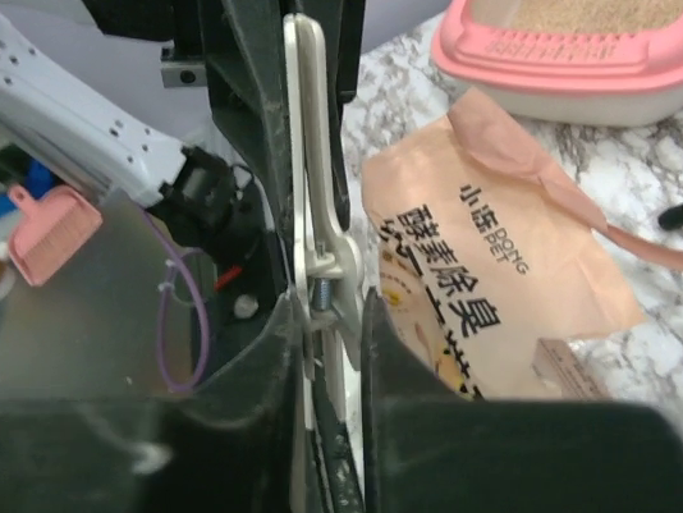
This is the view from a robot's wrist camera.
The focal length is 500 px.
Quick check: how far is pixel (292, 65) from pixel (41, 76)? Reply in plain English. A string stretched from pixel (292, 65) to pixel (41, 76) would measure 39.6 cm.
Is pixel (418, 259) more remote from the camera than pixel (664, 237)? No
Estimate the distance from the camera to pixel (400, 137). Reply in plain English. The camera sees pixel (400, 137) at a depth of 60.6 cm.
Identify whichever of pixel (455, 36) and pixel (292, 65) lies farther from the camera. Reply in plain English. Comparing pixel (292, 65) and pixel (455, 36), the more distant object is pixel (455, 36).
Camera-to-pixel (546, 114) range? Reply in plain English. The camera is separated from pixel (546, 114) by 50.2 cm.
